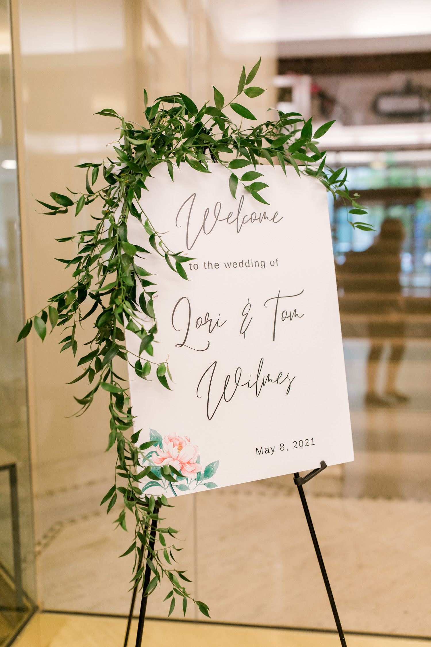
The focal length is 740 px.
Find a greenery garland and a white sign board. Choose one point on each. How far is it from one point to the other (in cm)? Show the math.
Greenery garland: pixel (130, 281), depth: about 131.4 cm
White sign board: pixel (242, 332), depth: about 145.9 cm
Gap across the image: about 22.4 cm
Depth gap = 145.9 - 131.4 = 14.5 cm
Total distance = sqrt(gap across the image^2 + depth gap^2) = sqrt(22.4^2 + 14.5^2) = 26.7 cm
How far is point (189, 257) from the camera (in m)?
1.43
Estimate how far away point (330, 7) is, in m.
2.06
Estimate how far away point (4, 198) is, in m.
1.98
